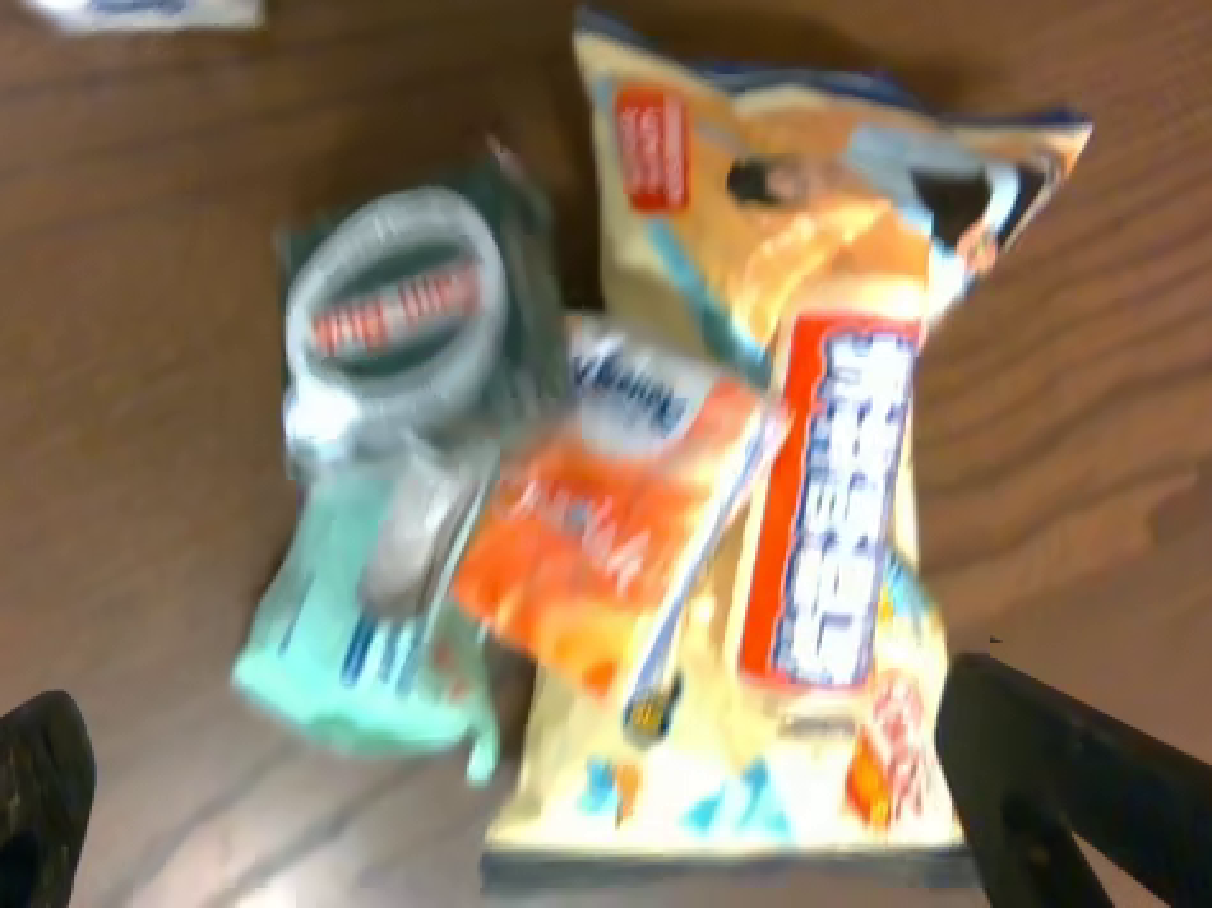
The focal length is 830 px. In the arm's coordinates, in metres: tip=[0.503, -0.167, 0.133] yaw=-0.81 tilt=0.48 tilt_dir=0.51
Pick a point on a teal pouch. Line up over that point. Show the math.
Teal pouch: at (353, 641)
Going straight down, the gripper lands at: (440, 607)
Offset right in the image ≈ -0.020 m
Offset up in the image ≈ -0.008 m
Image right, in the arm's axes = (cos(yaw), sin(yaw)) = (cos(-0.81), sin(-0.81)) = (0.689, -0.724)
Image up, in the arm's axes = (-sin(yaw), cos(yaw)) = (0.724, 0.689)
Move = offset right · image right + offset up · image up = -0.020 · (0.689, -0.724) + (-0.008) · (0.724, 0.689) = (-0.020, 0.009) m
New position = tip + move = (0.503, -0.167) + (-0.020, 0.009) = (0.483, -0.158) m
Length of the move = √((-0.020)² + 0.009²) = 0.022 m
Lined up to begin with (within 0.02 m)? 0.022 ≥ 0.02, so no
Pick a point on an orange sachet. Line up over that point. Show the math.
Orange sachet: at (603, 513)
Going straight down, the gripper lands at: (440, 607)
Offset right in the image ≈ 0.032 m
Offset up in the image ≈ 0.023 m
Image right, in the arm's axes = (cos(yaw), sin(yaw)) = (cos(-0.81), sin(-0.81)) = (0.689, -0.724)
Image up, in the arm's axes = (-sin(yaw), cos(yaw)) = (0.724, 0.689)
Move = offset right · image right + offset up · image up = 0.032 · (0.689, -0.724) + 0.023 · (0.724, 0.689) = (0.039, -0.007) m
New position = tip + move = (0.503, -0.167) + (0.039, -0.007) = (0.542, -0.174) m
Length of the move = √(0.039² + (-0.007)²) = 0.040 m
Lined up to begin with (within 0.02 m)? 0.040 ≥ 0.02, so no
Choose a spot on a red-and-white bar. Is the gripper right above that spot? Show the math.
Red-and-white bar: at (838, 501)
Going straight down, the gripper lands at: (440, 607)
Offset right in the image ≈ 0.081 m
Offset up in the image ≈ 0.026 m
Image right, in the arm's axes = (cos(yaw), sin(yaw)) = (cos(-0.81), sin(-0.81)) = (0.689, -0.724)
Image up, in the arm's axes = (-sin(yaw), cos(yaw)) = (0.724, 0.689)
Move = offset right · image right + offset up · image up = 0.081 · (0.689, -0.724) + 0.026 · (0.724, 0.689) = (0.075, -0.041) m
New position = tip + move = (0.503, -0.167) + (0.075, -0.041) = (0.578, -0.208) m
Length of the move = √(0.075² + (-0.041)²) = 0.085 m
Lined up (within 0.02 m)? 0.085 ≥ 0.02, so no
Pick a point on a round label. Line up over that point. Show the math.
Round label: at (412, 309)
Going straight down, the gripper lands at: (440, 607)
Offset right in the image ≈ -0.008 m
Offset up in the image ≈ 0.067 m
Image right, in the arm's axes = (cos(yaw), sin(yaw)) = (cos(-0.81), sin(-0.81)) = (0.689, -0.724)
Image up, in the arm's axes = (-sin(yaw), cos(yaw)) = (0.724, 0.689)
Move = offset right · image right + offset up · image up = -0.008 · (0.689, -0.724) + 0.067 · (0.724, 0.689) = (0.043, 0.052) m
New position = tip + move = (0.503, -0.167) + (0.043, 0.052) = (0.546, -0.115) m
Length of the move = √(0.043² + 0.052²) = 0.067 m
Lined up to begin with (within 0.02 m)? 0.067 ≥ 0.02, so no
